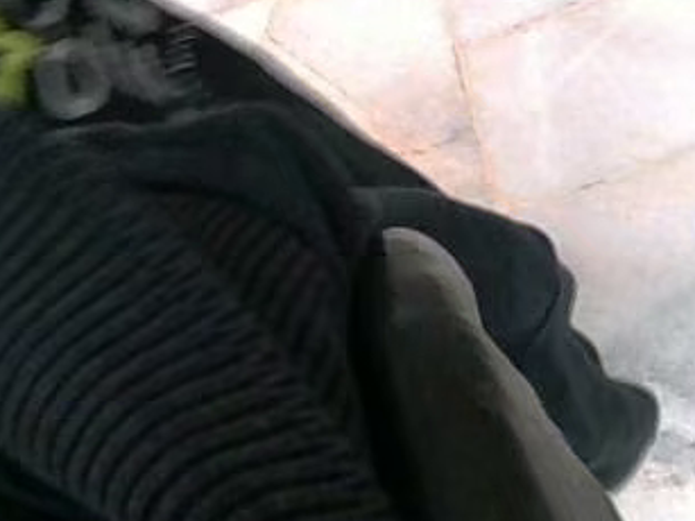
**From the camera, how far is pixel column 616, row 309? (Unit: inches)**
27.4 in.

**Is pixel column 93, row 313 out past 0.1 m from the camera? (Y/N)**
N.

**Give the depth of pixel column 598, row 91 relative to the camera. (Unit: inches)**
28.9 in.

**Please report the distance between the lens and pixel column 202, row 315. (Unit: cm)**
6.2 cm.

